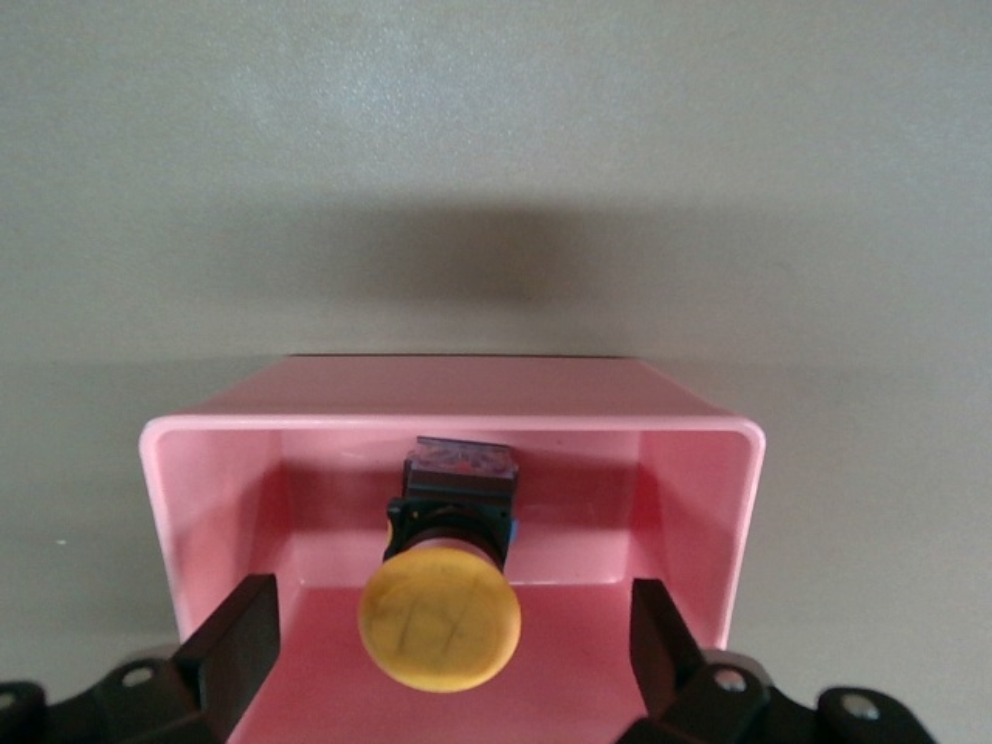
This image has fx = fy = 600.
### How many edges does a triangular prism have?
Nine edges

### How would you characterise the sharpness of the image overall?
Slightly soft and grainy

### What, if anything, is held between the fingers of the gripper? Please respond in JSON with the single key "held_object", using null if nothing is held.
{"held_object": null}

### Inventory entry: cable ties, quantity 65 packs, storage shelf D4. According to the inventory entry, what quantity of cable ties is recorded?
65 packs

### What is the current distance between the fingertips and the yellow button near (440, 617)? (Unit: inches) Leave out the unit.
1.0

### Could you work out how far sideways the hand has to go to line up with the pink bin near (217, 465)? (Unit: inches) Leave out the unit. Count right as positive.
-2.6

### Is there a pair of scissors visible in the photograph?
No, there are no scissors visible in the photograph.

